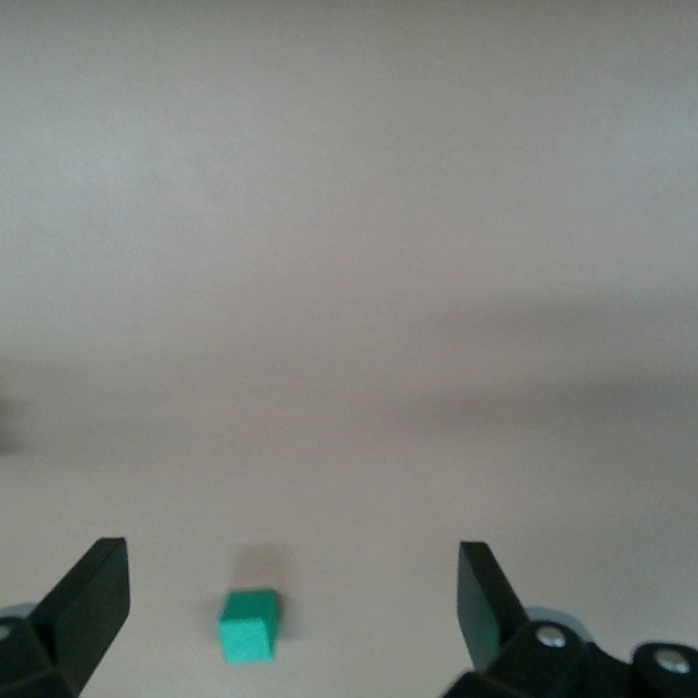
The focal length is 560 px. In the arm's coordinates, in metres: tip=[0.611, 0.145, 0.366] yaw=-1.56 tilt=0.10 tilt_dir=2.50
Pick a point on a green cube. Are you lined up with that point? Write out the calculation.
Green cube: pixel (247, 626)
Where the gripper would land: (345, 336)
Offset right in the image ≈ -0.096 m
Offset up in the image ≈ -0.283 m
Image right, in the arm's axes = (cos(yaw), sin(yaw)) = (cos(-1.56), sin(-1.56)) = (0.011, -1.000)
Image up, in the arm's axes = (-sin(yaw), cos(yaw)) = (1.000, 0.011)
Move = offset right * image right + offset up * image up = -0.096 * (0.011, -1.000) + (-0.283) * (1.000, 0.011) = (-0.284, 0.093) m
New position = tip + move = (0.611, 0.145) + (-0.284, 0.093) = (0.327, 0.238) m
Distance to move = sqrt((-0.284)^2 + 0.093^2) = 0.299 m
Lined up (within 0.02 m)? 0.299 >= 0.02, so no
